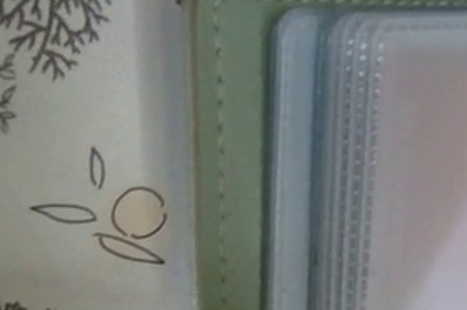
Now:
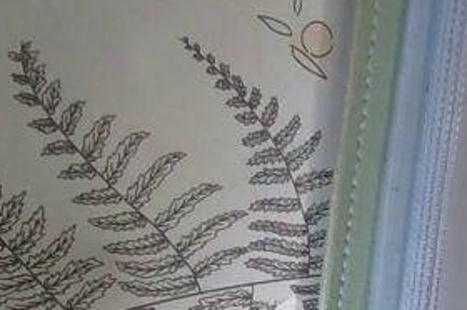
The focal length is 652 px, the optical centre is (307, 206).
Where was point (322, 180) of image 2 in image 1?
out of view
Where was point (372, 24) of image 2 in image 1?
[220, 188]
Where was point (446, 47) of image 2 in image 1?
[337, 204]
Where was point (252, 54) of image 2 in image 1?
[33, 265]
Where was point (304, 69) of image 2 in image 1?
[124, 259]
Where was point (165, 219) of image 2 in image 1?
out of view
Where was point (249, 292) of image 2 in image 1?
out of view
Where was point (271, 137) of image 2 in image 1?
out of view
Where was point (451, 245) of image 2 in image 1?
out of view
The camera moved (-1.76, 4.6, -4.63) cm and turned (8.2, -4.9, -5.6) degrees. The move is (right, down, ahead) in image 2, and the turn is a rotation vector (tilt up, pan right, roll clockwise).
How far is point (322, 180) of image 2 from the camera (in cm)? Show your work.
Same point in image 1: out of view, so can't triangulate
Depth by eye ≈ 14.1 cm
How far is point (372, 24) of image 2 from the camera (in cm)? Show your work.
Same point in image 1: (220, 188)
Lens distortion: small
Without the rotation = (220, 188) rotated by (-8.2, 4.9, 5.6) degrees = (274, 276)
Disparity in y = 276 - 24 = 252 px
Pixels from centre = 276 - 206 = 70 px
Depth = (focal length · move down - pixels from centre · move ahead) / disparity = (652 · 4.6 - 70 · (-4.63)) / 252 = (2999.2 - (-324.1)) / 252 = 3323.3 / 252 = 13.2 cm
